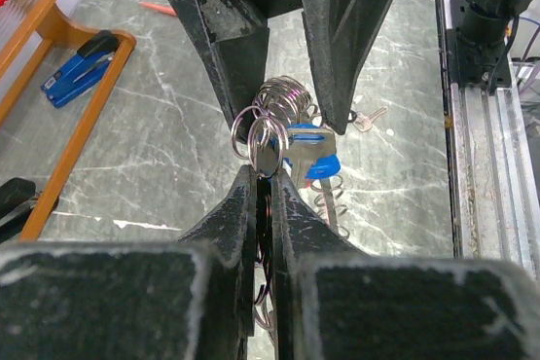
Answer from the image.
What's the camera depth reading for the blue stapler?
62.4 centimetres
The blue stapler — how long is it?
15.1 centimetres
